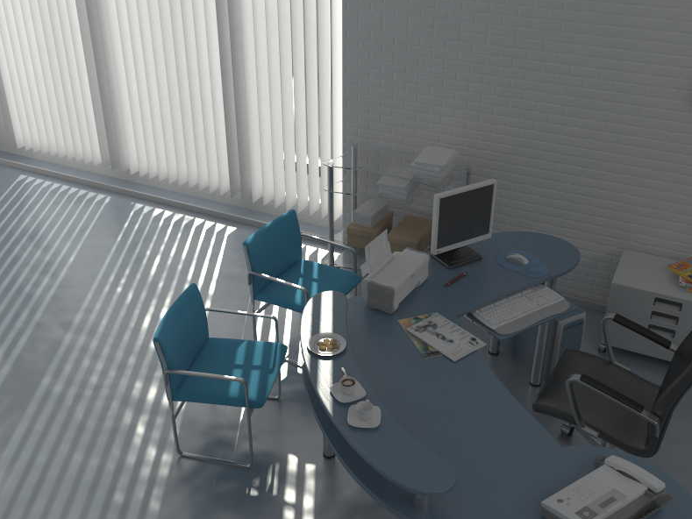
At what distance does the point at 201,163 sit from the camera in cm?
609

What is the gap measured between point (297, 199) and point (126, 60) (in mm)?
1726

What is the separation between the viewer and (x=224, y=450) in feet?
12.8

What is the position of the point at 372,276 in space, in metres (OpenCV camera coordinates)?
(0.12, 0.08, 3.67)

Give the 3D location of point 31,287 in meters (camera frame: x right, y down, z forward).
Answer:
(-2.13, 0.19, 5.23)

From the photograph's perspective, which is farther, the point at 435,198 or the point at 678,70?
the point at 678,70

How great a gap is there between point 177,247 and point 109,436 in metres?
1.97

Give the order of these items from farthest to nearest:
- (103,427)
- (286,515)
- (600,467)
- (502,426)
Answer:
1. (103,427)
2. (286,515)
3. (502,426)
4. (600,467)

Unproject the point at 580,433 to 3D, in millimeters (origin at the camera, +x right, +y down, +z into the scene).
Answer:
(1199, 892, 4037)

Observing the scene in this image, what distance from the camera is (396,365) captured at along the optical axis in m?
3.29

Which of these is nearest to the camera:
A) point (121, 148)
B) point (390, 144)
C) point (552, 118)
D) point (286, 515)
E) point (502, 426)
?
point (502, 426)

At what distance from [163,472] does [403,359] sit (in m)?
1.36

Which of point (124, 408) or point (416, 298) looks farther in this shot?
point (124, 408)

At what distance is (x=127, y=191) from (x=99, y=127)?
1.89 feet

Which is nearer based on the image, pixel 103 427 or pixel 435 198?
pixel 435 198

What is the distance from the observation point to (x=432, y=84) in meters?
4.83

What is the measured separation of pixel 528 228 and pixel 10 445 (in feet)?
10.7

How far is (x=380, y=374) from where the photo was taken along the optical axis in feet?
10.6

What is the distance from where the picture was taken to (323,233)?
5.89 meters

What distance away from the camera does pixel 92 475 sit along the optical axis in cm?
377

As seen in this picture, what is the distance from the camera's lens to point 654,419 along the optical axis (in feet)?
10.6

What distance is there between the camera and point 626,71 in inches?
169

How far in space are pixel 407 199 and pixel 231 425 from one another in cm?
177
